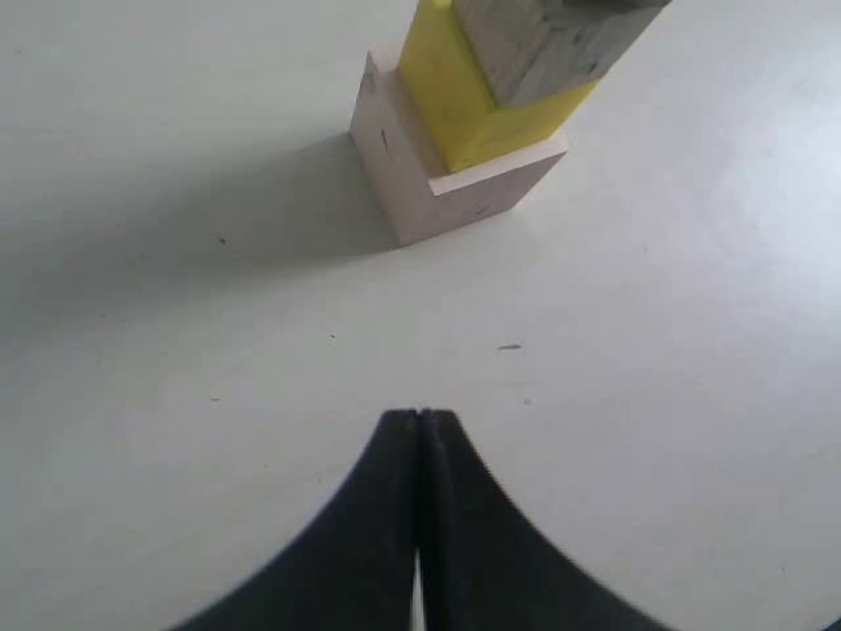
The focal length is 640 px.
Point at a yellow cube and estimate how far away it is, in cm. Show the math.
Location: (471, 130)
Endpoints: (401, 57), (544, 137)
Span in pixels = √((544 − 401)² + (137 − 57)²) = 164 px
Physical span ≈ 7.8 cm
Distance from the camera = focal length × physical span / span in pixels = 640 × 7.8 / 164 = 30.4 cm
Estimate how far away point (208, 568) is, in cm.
31.3
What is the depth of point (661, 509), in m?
0.374
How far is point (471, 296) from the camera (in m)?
0.385
